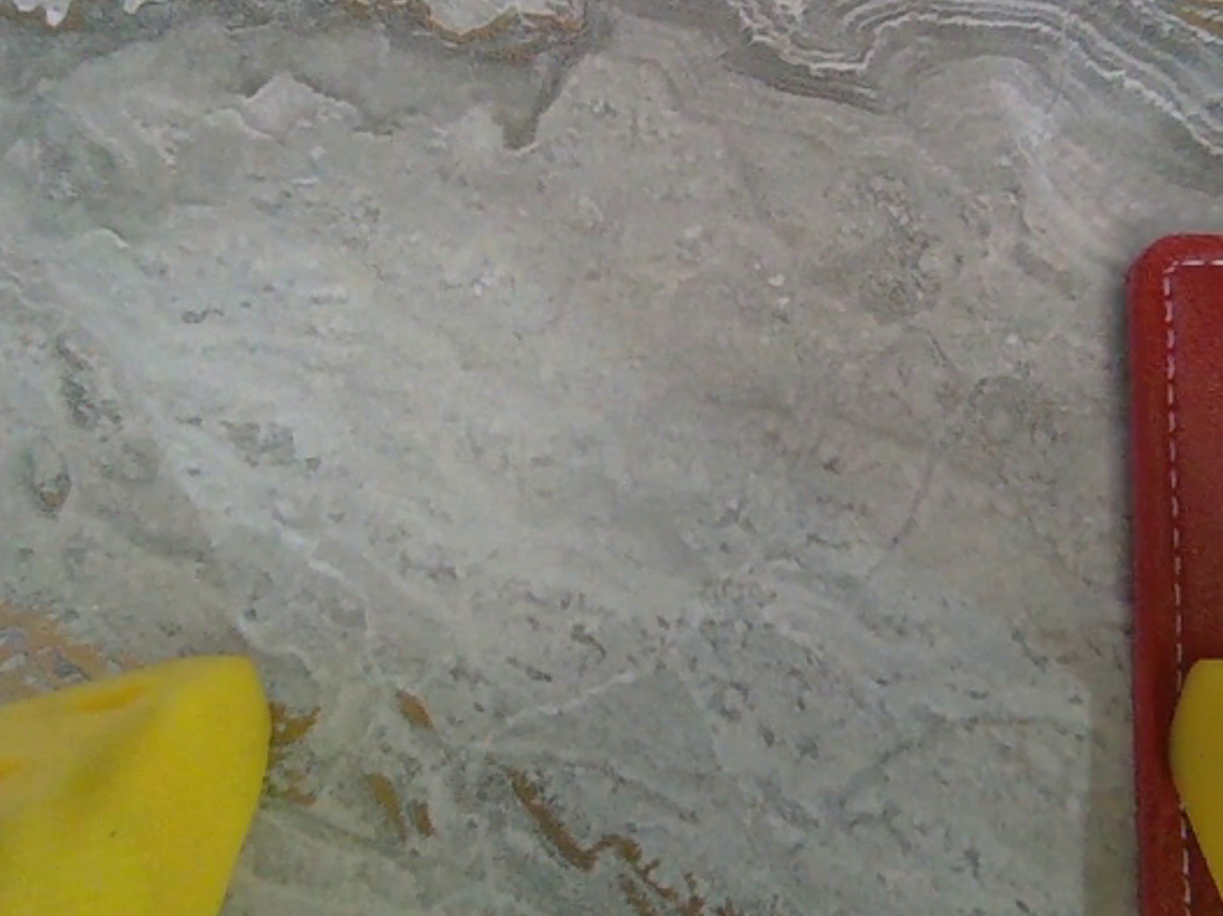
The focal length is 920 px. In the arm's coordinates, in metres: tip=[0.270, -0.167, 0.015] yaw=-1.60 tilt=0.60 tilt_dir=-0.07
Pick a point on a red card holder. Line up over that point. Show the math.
Red card holder: at (1200, 326)
Spot straight below the gripper: (721, 706)
Gap right in the picture ≈ 0.052 m
Gap up in the picture ≈ 0.040 m
Picture right, in the arm's axes = (cos(yaw), sin(yaw)) = (cos(-1.60), sin(-1.60)) = (-0.029, -1.000)
Picture up, in the arm's axes = (-sin(yaw), cos(yaw)) = (1.000, -0.029)
Move = gap right × picture right + gap up × picture up = 0.052 × (-0.029, -1.000) + 0.040 × (1.000, -0.029) = (0.038, -0.053) m
Goal = tip + move = (0.270, -0.167) + (0.038, -0.053) = (0.308, -0.220) m
Length of the move = √(0.038² + (-0.053)²) = 0.065 m
Lined up already (within 0.02 m)? 0.065 ≥ 0.02, so no
